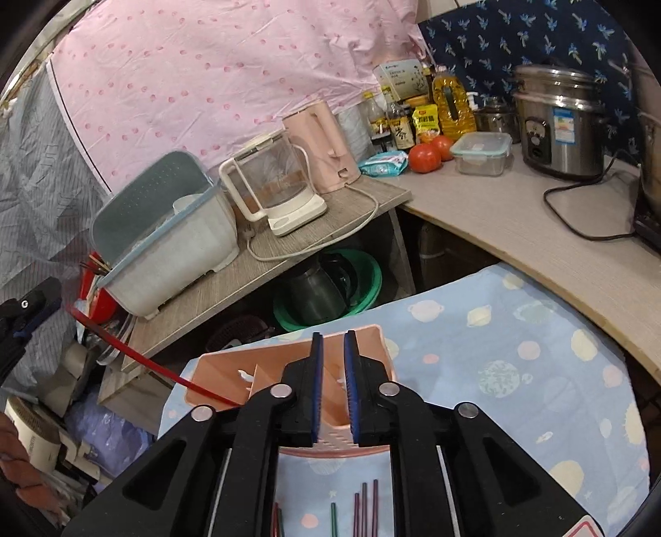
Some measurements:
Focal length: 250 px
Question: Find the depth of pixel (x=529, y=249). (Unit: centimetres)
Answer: 29.9

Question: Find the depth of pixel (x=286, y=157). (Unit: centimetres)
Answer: 53.4

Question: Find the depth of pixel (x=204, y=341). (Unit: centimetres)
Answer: 78.1

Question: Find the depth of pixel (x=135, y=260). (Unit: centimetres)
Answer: 44.3

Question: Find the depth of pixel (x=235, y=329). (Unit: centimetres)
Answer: 79.5

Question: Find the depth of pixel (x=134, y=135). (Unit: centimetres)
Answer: 49.6

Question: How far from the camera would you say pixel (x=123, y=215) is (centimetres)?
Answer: 54.1

